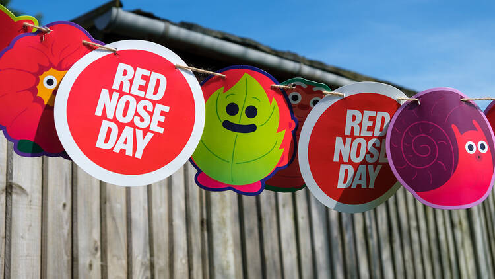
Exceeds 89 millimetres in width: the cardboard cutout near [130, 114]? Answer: Yes.
